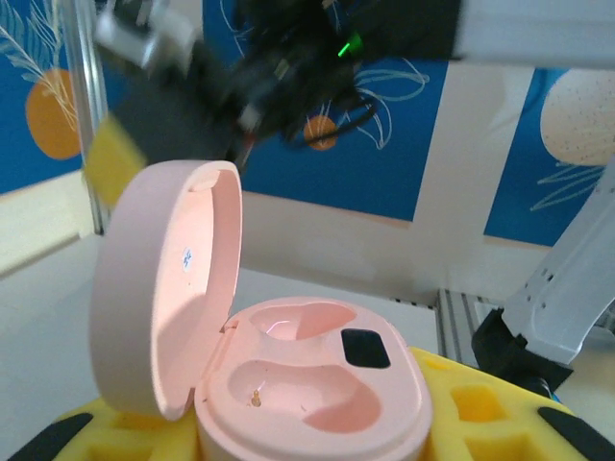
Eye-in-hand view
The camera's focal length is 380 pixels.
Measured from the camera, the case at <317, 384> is 66 mm away.
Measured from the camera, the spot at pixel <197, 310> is 87 mm away.
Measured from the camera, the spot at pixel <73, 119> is 723 mm away.
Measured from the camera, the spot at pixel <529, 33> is 245 mm away.
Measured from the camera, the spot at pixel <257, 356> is 70 mm away.
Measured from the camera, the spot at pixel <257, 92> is 232 mm away.
